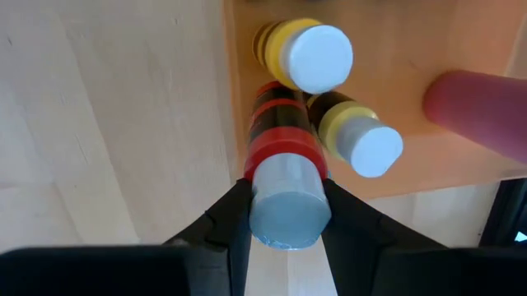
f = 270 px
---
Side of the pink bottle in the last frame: right.
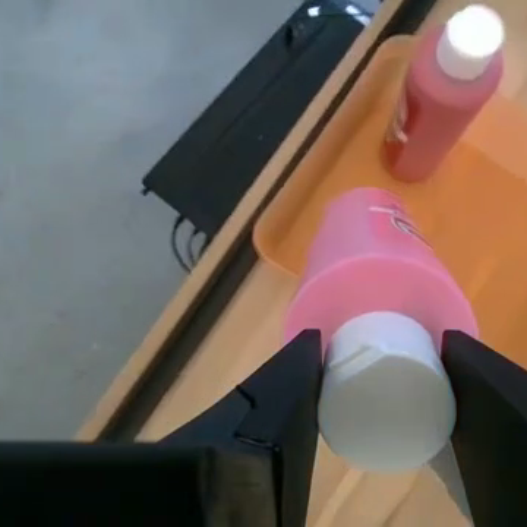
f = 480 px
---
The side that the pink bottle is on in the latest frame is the right.
